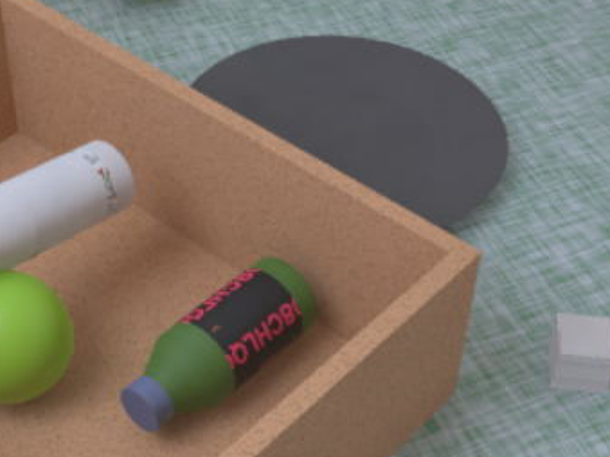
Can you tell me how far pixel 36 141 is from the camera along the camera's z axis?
929 mm

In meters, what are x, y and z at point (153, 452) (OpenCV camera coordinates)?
(-0.087, 0.129, 0.726)

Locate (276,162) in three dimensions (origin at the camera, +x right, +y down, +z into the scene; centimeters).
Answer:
(-1.7, -3.9, 75.3)

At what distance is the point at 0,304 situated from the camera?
27.69 inches

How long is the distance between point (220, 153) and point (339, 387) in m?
0.217

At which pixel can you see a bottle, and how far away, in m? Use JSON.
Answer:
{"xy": [222, 344], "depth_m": 0.725}

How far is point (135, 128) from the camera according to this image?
83.4 cm

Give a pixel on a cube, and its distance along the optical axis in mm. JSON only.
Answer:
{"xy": [582, 353], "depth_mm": 755}

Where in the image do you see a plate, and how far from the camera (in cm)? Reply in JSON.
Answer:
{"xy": [371, 117], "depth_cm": 97.1}

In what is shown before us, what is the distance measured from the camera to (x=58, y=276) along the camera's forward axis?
83.0cm

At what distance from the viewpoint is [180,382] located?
71.4 centimetres

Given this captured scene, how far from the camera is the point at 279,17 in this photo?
107.7cm

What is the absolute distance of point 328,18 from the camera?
1.078 metres

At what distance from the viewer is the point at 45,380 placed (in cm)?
71.9
